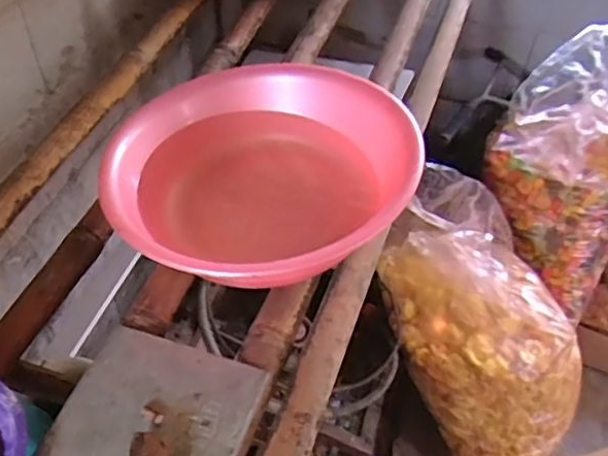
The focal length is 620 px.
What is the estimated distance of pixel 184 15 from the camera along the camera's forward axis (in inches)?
50.39

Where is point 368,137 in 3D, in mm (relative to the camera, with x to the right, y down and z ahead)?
(90, -129, 902)

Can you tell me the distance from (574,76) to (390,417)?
928 millimetres

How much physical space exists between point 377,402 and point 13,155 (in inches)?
35.41

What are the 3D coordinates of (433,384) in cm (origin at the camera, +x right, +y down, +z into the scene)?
(28.9, 35.5, 143.5)

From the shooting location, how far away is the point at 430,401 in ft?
4.865

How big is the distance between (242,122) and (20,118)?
450mm

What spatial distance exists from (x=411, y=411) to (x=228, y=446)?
42.80 inches

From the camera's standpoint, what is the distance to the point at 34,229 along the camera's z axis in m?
1.194

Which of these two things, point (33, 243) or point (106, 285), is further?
point (106, 285)

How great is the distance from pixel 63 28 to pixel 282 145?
1.729ft

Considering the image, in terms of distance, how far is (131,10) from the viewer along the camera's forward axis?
132.6cm

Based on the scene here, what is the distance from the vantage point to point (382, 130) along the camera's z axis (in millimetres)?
879

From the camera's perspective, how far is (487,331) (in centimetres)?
135.2

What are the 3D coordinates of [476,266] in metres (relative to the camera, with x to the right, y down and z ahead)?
(0.340, 0.078, 1.276)

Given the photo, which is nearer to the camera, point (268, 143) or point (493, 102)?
point (268, 143)

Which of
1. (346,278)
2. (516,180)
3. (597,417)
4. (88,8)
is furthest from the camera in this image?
(597,417)

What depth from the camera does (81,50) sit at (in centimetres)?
118.7

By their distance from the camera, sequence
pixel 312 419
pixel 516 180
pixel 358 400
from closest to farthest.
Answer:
pixel 312 419 → pixel 358 400 → pixel 516 180

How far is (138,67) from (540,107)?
2.981ft

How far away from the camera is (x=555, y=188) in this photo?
4.915 ft

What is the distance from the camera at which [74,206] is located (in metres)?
1.303

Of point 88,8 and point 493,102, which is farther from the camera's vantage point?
point 493,102
